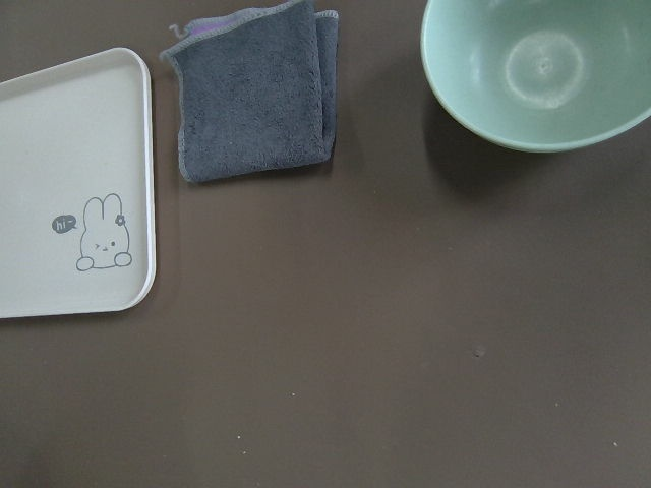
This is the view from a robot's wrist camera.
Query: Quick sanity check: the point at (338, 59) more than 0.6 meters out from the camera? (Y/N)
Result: N
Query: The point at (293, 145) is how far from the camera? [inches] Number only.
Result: 13.0
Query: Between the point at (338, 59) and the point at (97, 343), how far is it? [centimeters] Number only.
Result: 30.1
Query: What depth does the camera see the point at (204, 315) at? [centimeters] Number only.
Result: 36.2
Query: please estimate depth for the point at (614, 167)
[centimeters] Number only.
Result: 27.5
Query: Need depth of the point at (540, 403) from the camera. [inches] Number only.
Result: 11.0
